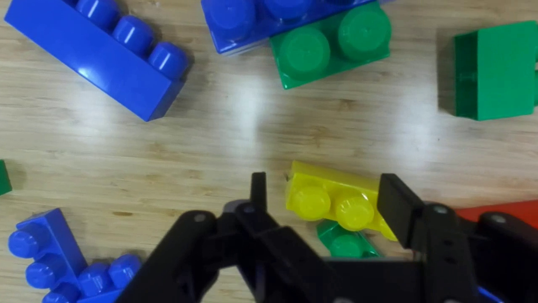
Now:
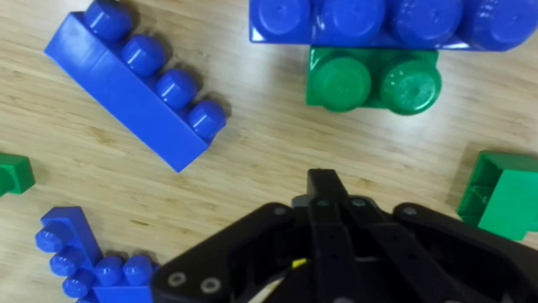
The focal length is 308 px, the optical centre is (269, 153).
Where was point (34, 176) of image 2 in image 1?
[10, 181]
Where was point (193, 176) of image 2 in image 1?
[169, 141]
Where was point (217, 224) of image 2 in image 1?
[205, 195]
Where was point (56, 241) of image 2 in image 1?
[31, 243]
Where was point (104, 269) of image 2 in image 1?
[88, 274]
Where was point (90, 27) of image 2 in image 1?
out of view
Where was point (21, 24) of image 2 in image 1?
out of view
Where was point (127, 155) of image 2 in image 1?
[100, 132]
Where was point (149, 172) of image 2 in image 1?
[124, 147]
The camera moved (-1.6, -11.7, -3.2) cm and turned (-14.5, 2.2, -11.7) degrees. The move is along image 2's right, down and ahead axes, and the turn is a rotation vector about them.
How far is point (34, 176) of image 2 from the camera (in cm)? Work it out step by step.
In image 1: (10, 181)
Lens distortion: small
Corrected for the turn = (10, 181) rotated by (14.5, -2.2, 11.7) degrees = (-12, 44)
Disparity in y = 44 - 176 = -132 px
Pixels from centre = 44 - 153 = -109 px
Depth = (focal length * move down - pixels from centre * move ahead) / disparity = (308 * (-11.7) - (-109) * (-3.2)) / (-132) = (-3603.6 - 348.8) / (-132) = -3952.4 / (-132) = 29.9 cm
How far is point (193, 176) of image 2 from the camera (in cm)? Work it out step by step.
In image 1: (169, 141)
Lens distortion: small
Corrected for the turn = (169, 141) rotated by (14.5, -2.2, 11.7) degrees = (163, 37)
Disparity in y = 37 - 176 = -139 px
Pixels from centre = 37 - 153 = -116 px
Depth = (focal length * move down - pixels from centre * move ahead) / disparity = (308 * (-11.7) - (-116) * (-3.2)) / (-139) = (-3603.6 - 371.2) / (-139) = -3974.8 / (-139) = 28.6 cm
